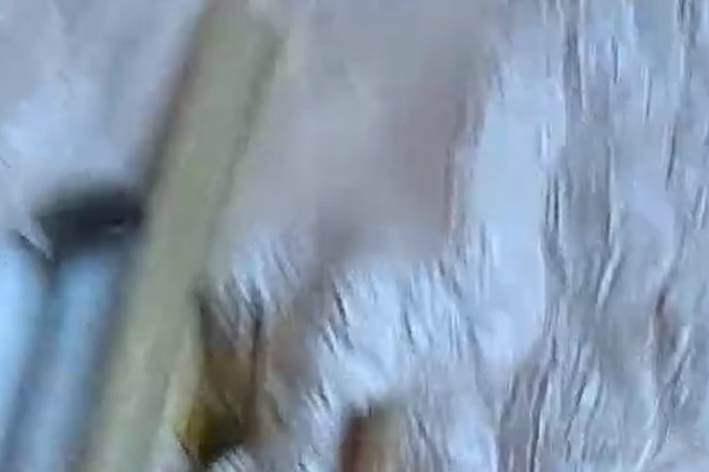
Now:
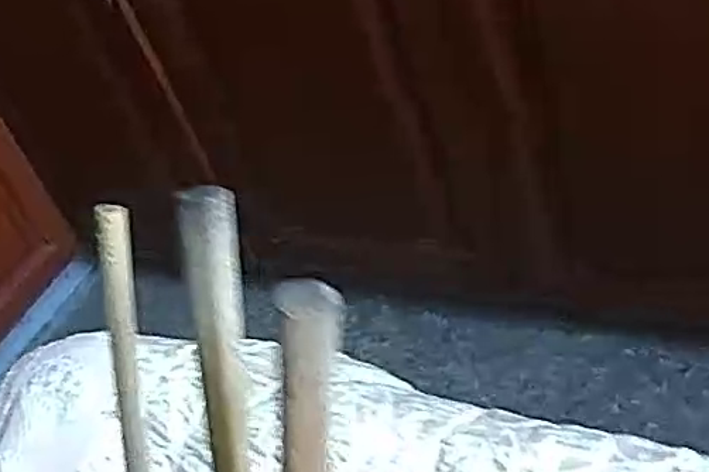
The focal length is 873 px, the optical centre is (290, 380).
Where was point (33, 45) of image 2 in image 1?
out of view
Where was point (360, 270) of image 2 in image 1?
out of view
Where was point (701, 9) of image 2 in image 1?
out of view
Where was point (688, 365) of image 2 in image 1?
hidden
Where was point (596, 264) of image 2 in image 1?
out of view
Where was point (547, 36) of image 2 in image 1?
out of view
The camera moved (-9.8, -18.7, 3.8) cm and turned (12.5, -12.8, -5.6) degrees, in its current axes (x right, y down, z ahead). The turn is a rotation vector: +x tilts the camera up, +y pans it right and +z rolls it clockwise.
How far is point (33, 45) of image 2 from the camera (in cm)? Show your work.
Same point in image 1: out of view, so can't triangulate
Depth: about 111.5 cm
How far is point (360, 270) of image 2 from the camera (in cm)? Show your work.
Same point in image 1: out of view, so can't triangulate
Depth: about 117.8 cm
